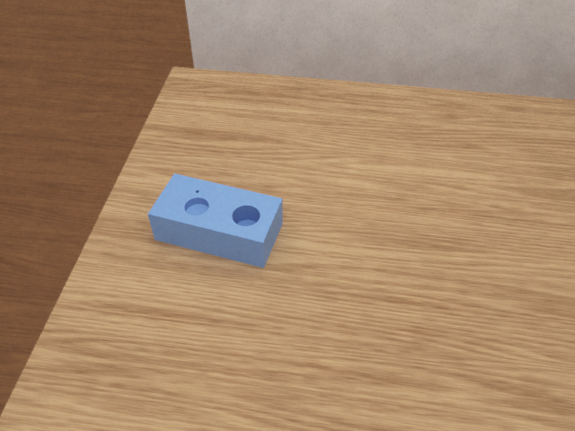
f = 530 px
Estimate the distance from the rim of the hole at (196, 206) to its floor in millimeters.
11 millimeters
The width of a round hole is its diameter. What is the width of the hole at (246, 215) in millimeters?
33 millimeters
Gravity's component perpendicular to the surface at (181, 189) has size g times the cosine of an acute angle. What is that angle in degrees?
0 deg
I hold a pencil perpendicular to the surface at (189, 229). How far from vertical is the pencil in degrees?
89 deg
